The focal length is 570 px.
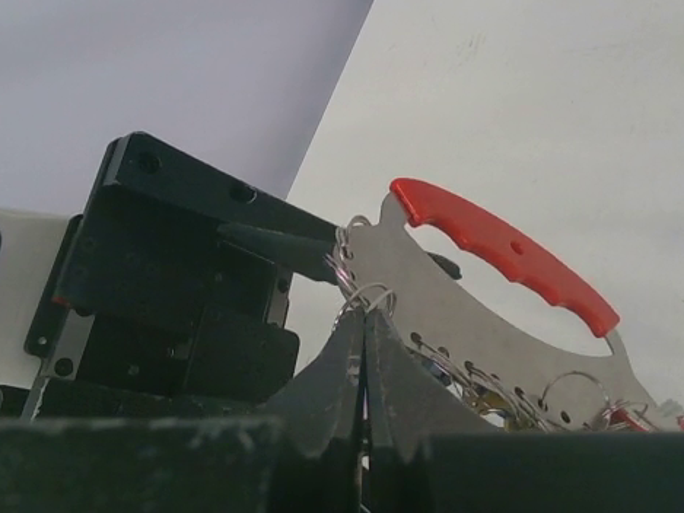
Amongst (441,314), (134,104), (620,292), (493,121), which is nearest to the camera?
(441,314)

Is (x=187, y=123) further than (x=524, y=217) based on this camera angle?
Yes

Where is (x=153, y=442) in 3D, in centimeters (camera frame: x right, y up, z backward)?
(-1.1, -1.1, -3.4)

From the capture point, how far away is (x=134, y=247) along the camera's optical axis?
0.644ft

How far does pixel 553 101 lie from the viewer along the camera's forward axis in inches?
20.83

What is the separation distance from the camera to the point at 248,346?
209 mm

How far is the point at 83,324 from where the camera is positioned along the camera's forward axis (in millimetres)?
183

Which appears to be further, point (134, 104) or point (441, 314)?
point (134, 104)

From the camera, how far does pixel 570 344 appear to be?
424mm

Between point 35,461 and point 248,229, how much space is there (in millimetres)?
172

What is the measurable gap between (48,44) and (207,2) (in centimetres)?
22.4

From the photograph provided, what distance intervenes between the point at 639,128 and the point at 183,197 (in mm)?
397

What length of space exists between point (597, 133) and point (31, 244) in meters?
0.44

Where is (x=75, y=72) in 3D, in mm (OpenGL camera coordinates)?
(-345, 239, -748)

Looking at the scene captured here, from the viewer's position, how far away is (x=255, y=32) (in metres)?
0.87

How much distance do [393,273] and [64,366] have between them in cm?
10.6

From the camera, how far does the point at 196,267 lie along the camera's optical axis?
0.21m

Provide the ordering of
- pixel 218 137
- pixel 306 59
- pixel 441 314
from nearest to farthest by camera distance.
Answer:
pixel 441 314 < pixel 218 137 < pixel 306 59

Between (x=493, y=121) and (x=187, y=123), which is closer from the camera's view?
(x=493, y=121)

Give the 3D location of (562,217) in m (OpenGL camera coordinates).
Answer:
(0.187, 0.033, -0.474)

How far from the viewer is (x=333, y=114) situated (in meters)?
0.85

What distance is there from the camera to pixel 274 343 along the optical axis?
0.21 m

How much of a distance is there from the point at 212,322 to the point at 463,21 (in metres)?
0.61
